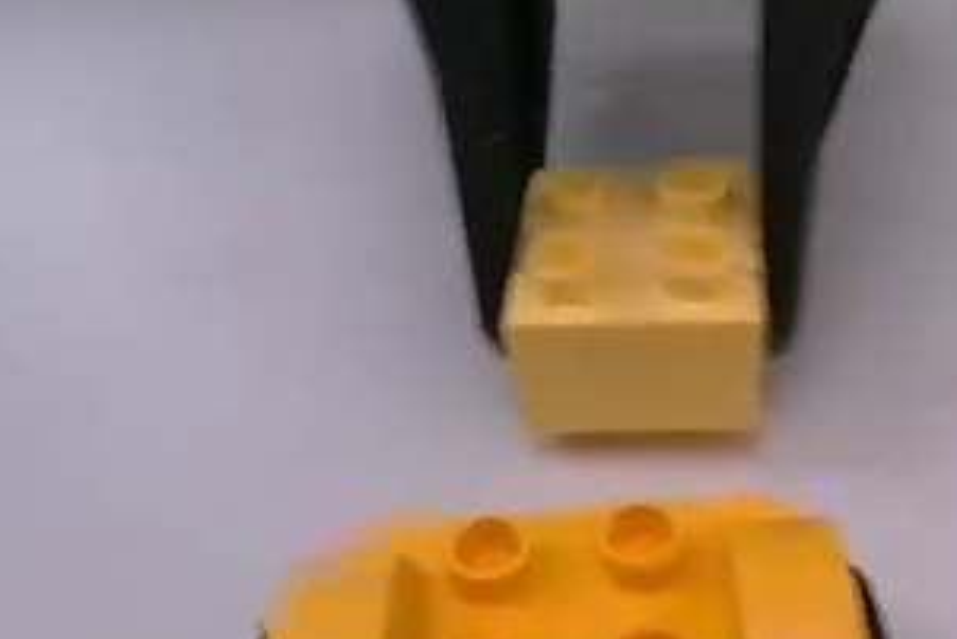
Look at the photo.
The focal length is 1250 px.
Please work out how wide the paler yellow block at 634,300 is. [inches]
1.3 inches
